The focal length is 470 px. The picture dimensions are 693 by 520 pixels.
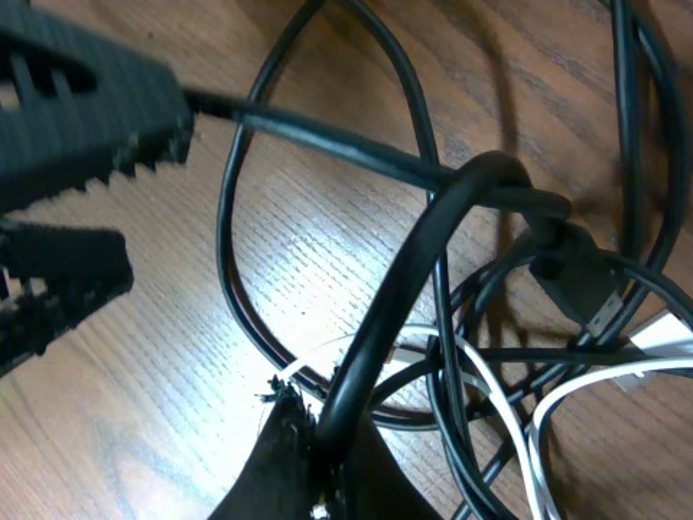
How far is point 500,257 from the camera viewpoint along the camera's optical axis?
159mm

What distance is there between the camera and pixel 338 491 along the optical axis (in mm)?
62

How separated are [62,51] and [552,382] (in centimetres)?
16.2

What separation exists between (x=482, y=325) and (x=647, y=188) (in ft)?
0.212

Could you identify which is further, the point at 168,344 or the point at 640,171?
the point at 168,344

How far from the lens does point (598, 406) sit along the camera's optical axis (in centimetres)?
15.9

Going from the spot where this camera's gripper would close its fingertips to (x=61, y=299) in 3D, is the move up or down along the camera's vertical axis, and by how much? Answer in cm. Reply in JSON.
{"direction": "up", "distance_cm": 2.5}

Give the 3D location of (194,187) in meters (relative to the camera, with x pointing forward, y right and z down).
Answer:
(0.198, -0.066, -0.032)

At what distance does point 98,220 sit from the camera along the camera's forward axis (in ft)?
0.724

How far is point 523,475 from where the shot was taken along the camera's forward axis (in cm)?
17.1

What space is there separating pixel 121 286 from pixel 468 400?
0.407 ft

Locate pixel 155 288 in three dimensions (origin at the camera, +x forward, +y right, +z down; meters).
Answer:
(0.215, -0.091, 0.013)

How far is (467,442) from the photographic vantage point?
15.1 centimetres

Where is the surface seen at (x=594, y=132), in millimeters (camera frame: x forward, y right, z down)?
(147, 74, -39)

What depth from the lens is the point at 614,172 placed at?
14.7 centimetres

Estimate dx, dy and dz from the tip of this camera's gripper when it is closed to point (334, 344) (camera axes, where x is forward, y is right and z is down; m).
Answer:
(0.093, 0.003, -0.001)

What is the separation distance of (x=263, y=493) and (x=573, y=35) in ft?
0.495

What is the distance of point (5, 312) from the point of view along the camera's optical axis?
0.324ft

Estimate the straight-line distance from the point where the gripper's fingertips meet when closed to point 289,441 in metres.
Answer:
0.021

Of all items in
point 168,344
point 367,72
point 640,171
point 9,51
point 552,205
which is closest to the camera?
point 9,51

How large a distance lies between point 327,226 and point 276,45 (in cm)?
7.1

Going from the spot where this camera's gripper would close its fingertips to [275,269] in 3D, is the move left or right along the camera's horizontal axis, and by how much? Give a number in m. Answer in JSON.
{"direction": "left", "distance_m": 0.021}

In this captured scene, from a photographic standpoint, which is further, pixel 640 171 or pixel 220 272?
pixel 220 272

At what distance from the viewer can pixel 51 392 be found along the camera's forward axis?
0.255 m

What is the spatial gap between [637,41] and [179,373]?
215mm

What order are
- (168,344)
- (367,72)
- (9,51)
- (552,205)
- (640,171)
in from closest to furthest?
(9,51)
(552,205)
(640,171)
(367,72)
(168,344)

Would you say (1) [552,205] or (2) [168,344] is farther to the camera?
(2) [168,344]
